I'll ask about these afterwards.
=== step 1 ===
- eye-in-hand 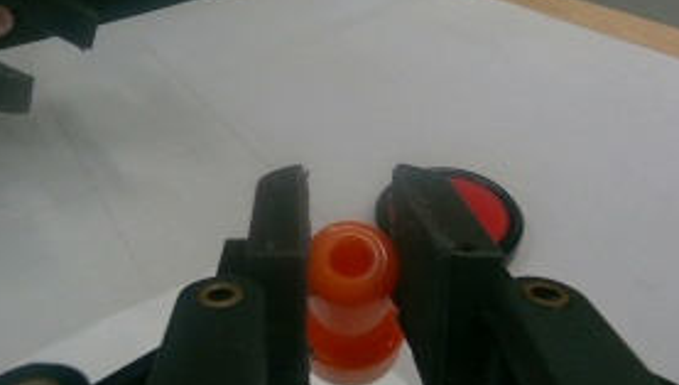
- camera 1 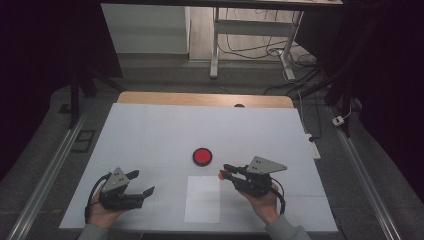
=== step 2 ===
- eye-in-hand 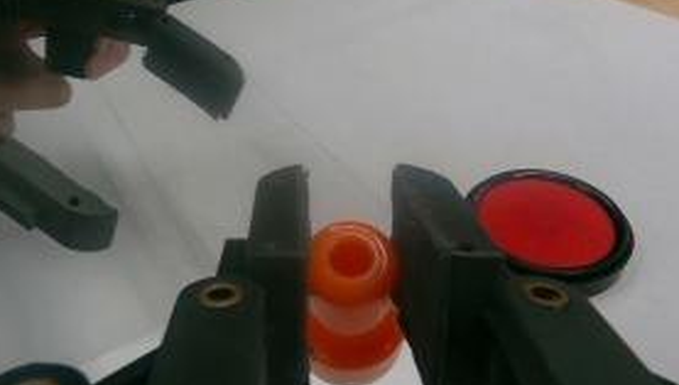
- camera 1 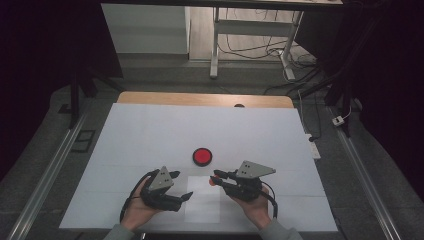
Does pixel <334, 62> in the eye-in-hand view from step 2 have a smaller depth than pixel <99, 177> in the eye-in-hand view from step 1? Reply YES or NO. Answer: NO
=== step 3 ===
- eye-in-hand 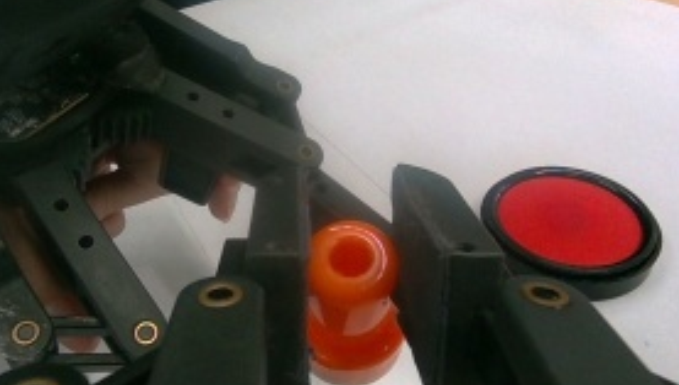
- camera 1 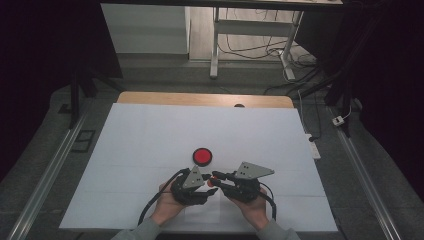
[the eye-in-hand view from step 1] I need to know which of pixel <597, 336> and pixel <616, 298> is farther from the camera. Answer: pixel <616, 298>
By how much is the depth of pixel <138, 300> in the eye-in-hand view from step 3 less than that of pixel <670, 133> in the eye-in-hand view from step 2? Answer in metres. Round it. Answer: 0.19
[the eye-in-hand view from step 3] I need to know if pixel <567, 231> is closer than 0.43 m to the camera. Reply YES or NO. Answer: YES
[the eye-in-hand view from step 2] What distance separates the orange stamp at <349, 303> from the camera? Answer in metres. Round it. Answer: 0.09
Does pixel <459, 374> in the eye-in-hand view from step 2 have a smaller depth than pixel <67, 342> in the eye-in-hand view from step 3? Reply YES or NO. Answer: YES
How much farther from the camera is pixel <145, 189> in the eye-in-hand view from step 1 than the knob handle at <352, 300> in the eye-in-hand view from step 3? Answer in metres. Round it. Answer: 0.21
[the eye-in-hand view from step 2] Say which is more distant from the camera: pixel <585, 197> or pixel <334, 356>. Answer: pixel <585, 197>
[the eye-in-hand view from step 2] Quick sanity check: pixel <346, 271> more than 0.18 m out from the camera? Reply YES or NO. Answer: NO
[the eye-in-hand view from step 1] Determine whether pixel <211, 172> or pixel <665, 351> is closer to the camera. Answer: pixel <665, 351>
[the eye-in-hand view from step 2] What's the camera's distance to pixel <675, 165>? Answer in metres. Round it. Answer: 0.28
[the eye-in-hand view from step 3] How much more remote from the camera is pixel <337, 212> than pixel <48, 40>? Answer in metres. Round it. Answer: 0.05
